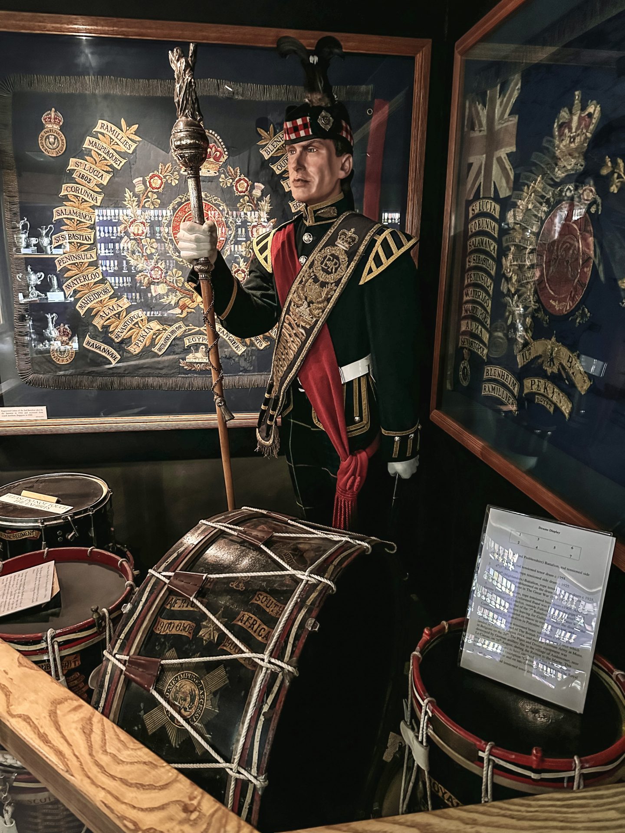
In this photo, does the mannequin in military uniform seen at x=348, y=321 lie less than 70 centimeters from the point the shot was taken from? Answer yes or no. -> no
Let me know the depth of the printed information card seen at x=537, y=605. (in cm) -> 135 centimeters
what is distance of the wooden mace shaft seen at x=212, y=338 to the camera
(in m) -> 1.74 meters
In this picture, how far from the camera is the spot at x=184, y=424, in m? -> 2.17 meters
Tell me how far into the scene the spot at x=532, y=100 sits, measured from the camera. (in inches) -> 61 inches
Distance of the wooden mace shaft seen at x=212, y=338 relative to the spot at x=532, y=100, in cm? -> 83 centimeters
